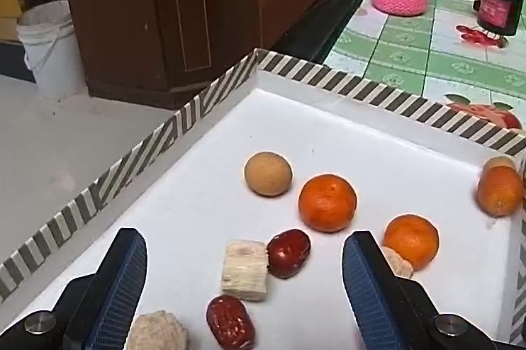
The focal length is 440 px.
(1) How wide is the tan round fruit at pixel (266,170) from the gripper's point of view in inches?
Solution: To fit around the tan round fruit at pixel (266,170), the fingers should spread 1 in.
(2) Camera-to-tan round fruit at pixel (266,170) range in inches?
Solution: Along the camera's viewing axis, the tan round fruit at pixel (266,170) is 10 in out.
